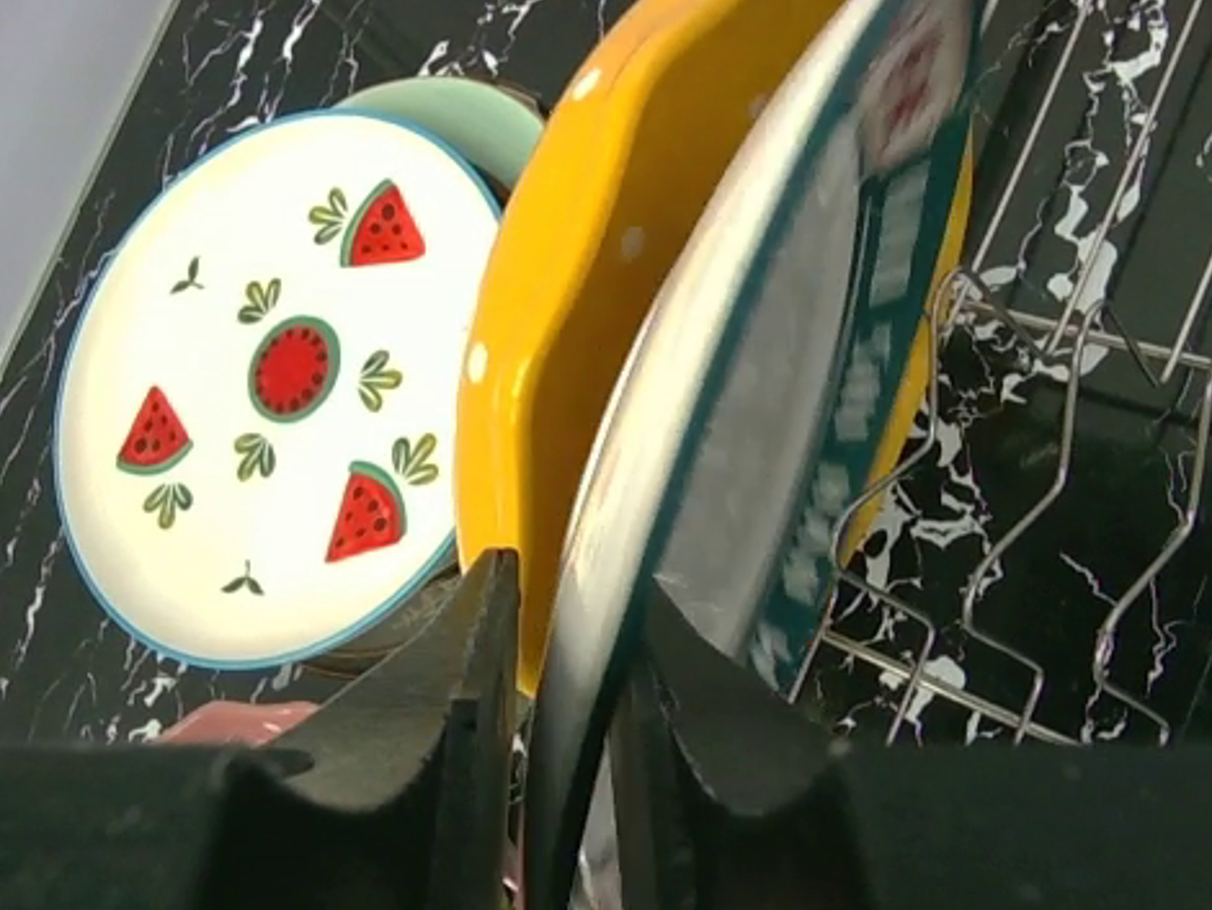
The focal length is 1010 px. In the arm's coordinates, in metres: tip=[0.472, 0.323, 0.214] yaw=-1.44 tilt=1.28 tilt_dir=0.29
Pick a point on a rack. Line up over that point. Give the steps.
Rack: at (1179, 357)
Going straight down, the gripper lands at: (863, 707)
Offset right in the image ≈ 0.100 m
Offset up in the image ≈ 0.081 m
Image right, in the arm's axes = (cos(yaw), sin(yaw)) = (cos(-1.44), sin(-1.44)) = (0.130, -0.991)
Image up, in the arm's axes = (-sin(yaw), cos(yaw)) = (0.991, 0.130)
Move = offset right · image right + offset up · image up = 0.100 · (0.130, -0.991) + 0.081 · (0.991, 0.130) = (0.093, -0.089) m
Target = tip + move = (0.472, 0.323) + (0.093, -0.089) = (0.565, 0.234) m
Distance to move = √(0.093² + (-0.089)²) = 0.129 m
Lined up to begin with (within 0.02 m)? 0.129 ≥ 0.02, so no
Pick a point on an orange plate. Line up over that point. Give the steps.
Orange plate: at (599, 279)
Going straight down, the gripper lands at: (863, 707)
Offset right in the image ≈ 0.011 m, ignoring height (the point only appears left of the landing spot because of the viewpoint)
Offset up in the image ≈ 0.043 m
Image right, in the arm's axes = (cos(yaw), sin(yaw)) = (cos(-1.44), sin(-1.44)) = (0.130, -0.991)
Image up, in the arm's axes = (-sin(yaw), cos(yaw)) = (0.991, 0.130)
Move = offset right · image right + offset up · image up = 0.011 · (0.130, -0.991) + 0.043 · (0.991, 0.130) = (0.044, -0.005) m
Target = tip + move = (0.472, 0.323) + (0.044, -0.005) = (0.516, 0.318) m
Distance to move = √(0.044² + (-0.005)²) = 0.044 m
Lined up to begin with (within 0.02 m)? 0.044 ≥ 0.02, so no
